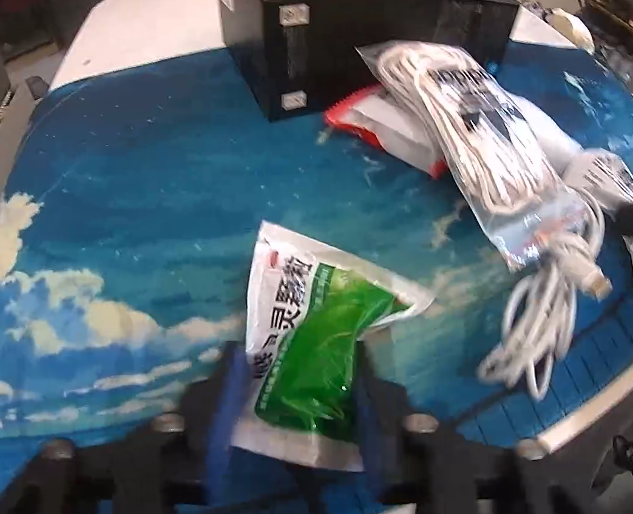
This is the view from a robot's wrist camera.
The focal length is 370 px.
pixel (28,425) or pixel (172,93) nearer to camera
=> pixel (28,425)
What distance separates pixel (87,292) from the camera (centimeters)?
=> about 12.8 cm
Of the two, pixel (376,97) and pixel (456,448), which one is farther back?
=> pixel (376,97)
